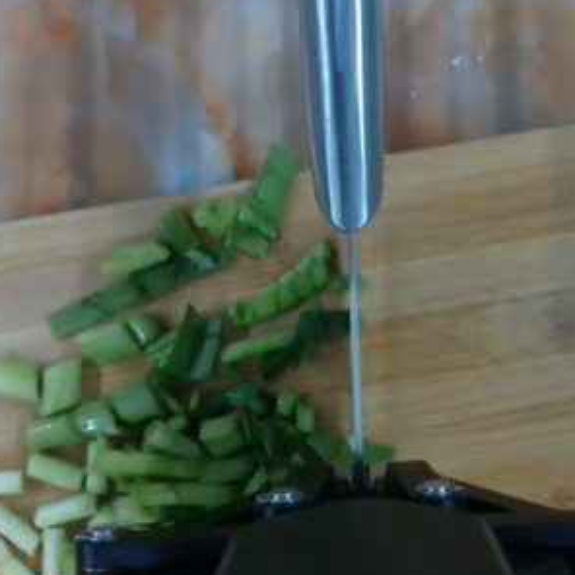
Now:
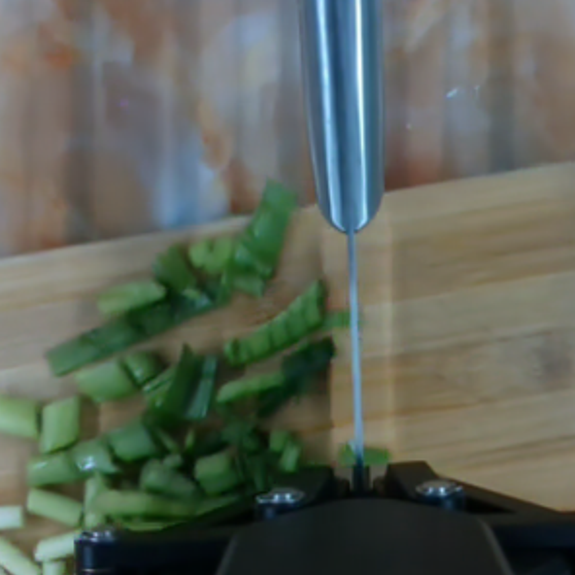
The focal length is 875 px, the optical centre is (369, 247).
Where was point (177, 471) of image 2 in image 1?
[182, 433]
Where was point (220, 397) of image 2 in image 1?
[225, 358]
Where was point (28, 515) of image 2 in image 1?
[28, 481]
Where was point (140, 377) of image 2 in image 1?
[144, 339]
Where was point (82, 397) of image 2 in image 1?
[84, 359]
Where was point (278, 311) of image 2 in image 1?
[284, 272]
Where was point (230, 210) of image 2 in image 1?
[233, 176]
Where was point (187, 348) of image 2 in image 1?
[191, 310]
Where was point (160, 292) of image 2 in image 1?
[163, 254]
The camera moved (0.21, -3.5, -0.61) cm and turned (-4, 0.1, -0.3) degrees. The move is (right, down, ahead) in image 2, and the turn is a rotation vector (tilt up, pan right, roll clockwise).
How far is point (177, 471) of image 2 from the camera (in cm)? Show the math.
Match in image 1: (182, 433)
Lens distortion: small
With the camera's turn undone = (182, 433) rotated by (4, -0.1, 0.3) degrees = (182, 369)
Disparity in y = 369 - 471 = -102 px
Pixels from centre = 369 - 247 = 122 px
Depth = (focal length * move down - pixels from centre * move ahead) / disparity = (875 * (-3.5) - 122 * (-0.61)) / (-102) = (-3062.5 - (-74.42)) / (-102) = -2988.08 / (-102) = 29.3 cm
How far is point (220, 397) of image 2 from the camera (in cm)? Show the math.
Match in image 1: (225, 358)
Lens distortion: small
With the camera's turn undone = (225, 358) rotated by (4, -0.1, 0.3) degrees = (224, 296)
Disparity in y = 296 - 397 = -101 px
Pixels from centre = 296 - 247 = 49 px
Depth = (focal length * move down - pixels from centre * move ahead) / disparity = (875 * (-3.5) - 49 * (-0.61)) / (-101) = (-3062.5 - (-29.89)) / (-101) = -3032.61 / (-101) = 30.0 cm
